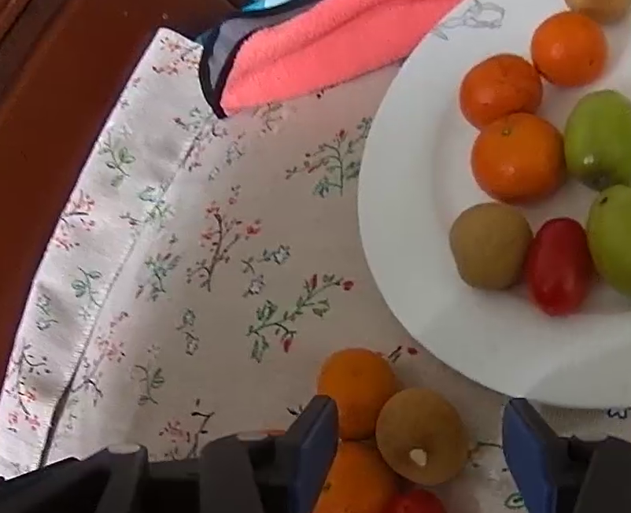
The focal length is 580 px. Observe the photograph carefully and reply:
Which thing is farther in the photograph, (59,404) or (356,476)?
(59,404)

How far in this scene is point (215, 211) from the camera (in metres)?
0.329

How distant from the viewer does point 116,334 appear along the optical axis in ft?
1.125

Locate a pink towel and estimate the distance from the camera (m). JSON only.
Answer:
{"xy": [391, 4], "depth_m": 0.279}

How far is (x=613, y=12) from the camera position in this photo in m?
0.191

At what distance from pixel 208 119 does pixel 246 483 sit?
0.353m

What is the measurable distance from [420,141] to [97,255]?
24.7 centimetres

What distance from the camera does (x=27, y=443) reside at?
13.67 inches

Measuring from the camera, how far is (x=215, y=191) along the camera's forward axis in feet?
1.114

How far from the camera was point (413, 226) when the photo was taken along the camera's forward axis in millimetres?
219

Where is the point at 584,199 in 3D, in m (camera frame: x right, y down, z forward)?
(0.089, -0.020, 0.180)

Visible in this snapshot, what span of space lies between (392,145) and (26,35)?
0.942ft

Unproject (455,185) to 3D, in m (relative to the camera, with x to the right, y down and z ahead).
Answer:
(0.054, -0.028, 0.220)

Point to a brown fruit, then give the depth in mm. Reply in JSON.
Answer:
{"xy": [421, 445], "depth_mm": 163}

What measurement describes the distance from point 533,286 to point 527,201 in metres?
0.034

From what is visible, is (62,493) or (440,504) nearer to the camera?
(62,493)

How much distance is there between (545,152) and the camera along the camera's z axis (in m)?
0.177

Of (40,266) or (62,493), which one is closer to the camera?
(62,493)

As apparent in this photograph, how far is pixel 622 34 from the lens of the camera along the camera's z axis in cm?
19.7
